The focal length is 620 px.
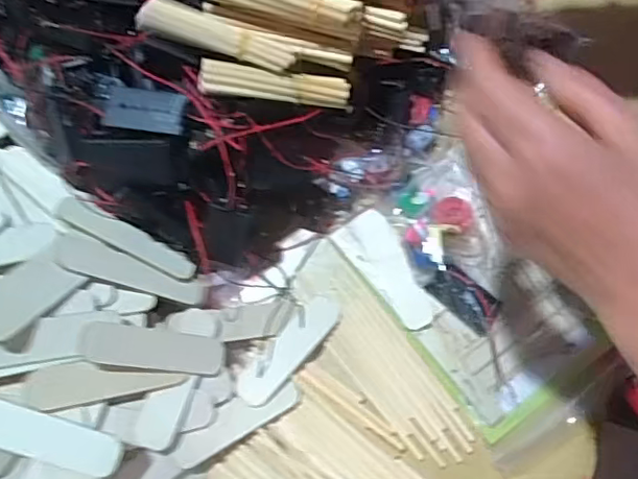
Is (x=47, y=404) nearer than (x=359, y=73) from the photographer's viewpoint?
Yes

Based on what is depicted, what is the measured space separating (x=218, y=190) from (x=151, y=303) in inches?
3.76

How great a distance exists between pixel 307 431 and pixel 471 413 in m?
0.13

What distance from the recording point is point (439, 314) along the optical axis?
1.627ft

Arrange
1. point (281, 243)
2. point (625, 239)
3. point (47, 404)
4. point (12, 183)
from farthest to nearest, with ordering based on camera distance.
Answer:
point (281, 243), point (12, 183), point (47, 404), point (625, 239)

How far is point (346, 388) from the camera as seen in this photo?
488 mm

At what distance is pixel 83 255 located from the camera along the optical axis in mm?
437

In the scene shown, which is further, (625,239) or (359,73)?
(359,73)

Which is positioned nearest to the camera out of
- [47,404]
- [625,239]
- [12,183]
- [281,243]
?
[625,239]

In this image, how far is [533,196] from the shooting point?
269 mm

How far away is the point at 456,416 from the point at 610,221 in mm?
266

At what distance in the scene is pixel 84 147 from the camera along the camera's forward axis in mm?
427

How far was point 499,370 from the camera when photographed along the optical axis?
48.6 cm

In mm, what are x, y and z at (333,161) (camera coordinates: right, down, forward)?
(12, -64, 505)

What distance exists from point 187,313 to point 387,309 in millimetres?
158

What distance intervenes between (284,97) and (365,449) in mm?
270

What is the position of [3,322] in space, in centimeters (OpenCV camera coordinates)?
(-19.5, 5.2, 39.1)

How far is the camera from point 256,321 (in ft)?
1.61

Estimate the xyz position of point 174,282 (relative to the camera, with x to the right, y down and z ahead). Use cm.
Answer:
(-10.8, 3.2, 46.7)

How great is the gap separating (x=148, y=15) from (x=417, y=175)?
240 mm

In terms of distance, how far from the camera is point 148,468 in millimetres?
425

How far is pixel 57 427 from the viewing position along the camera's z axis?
1.279 ft
